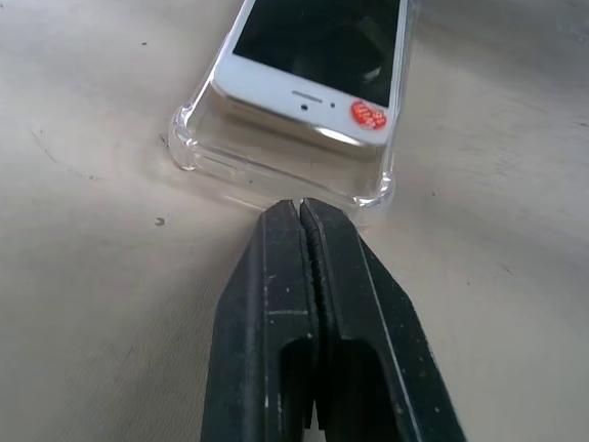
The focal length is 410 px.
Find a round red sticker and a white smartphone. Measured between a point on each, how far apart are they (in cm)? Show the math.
Round red sticker: pixel (369, 118), depth ~ 11.0 cm
White smartphone: pixel (312, 51), depth ~ 11.9 cm
Offset across the image ~ 2.6 cm
Depth offset = 11.9 - 11.0 = 0.9 cm
Distance = sqrt(offset across the image**2 + depth offset**2) = sqrt(2.6**2 + 0.9**2) = 2.8 cm
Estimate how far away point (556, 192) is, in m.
0.127
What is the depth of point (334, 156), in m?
0.110
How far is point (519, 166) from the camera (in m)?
0.130
